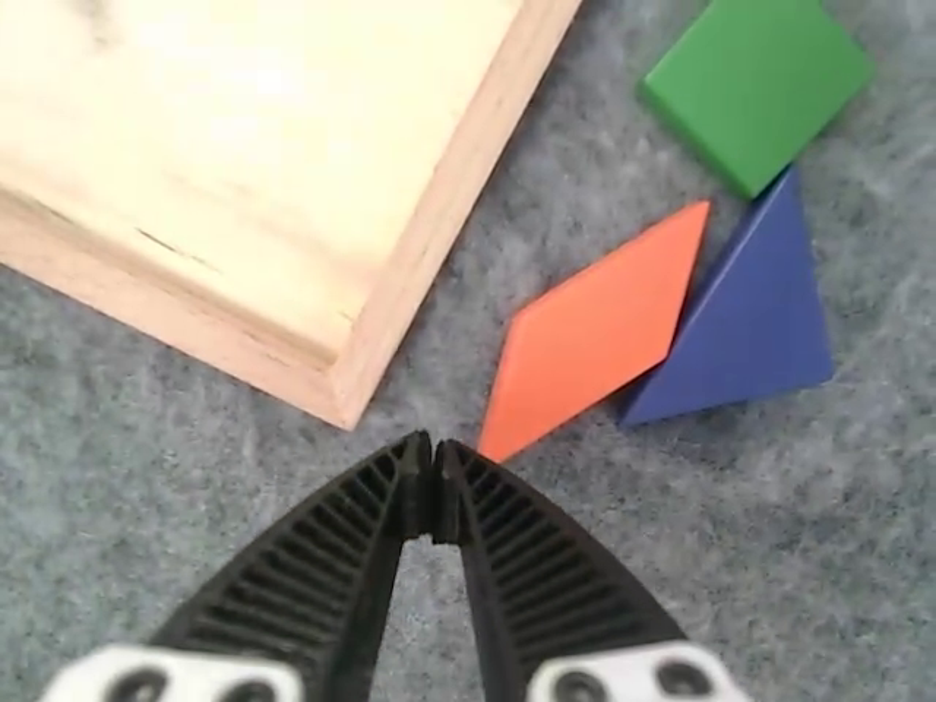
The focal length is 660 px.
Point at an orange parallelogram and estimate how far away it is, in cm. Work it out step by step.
Location: (603, 328)
Endpoints: (565, 281), (628, 381)
Size in the image = sqrt((628 - 565)**2 + (381 - 281)**2) = 118 px
Physical size ~ 2.6 cm
Depth = focal length * physical size / size in the image = 660 * 2.6 / 118 = 14.5 cm
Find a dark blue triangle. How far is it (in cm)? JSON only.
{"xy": [752, 337], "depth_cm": 14.8}
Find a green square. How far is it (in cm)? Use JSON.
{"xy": [762, 72], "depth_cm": 13.9}
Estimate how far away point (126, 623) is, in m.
0.157
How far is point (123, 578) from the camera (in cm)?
15.5
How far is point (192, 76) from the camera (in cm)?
13.7
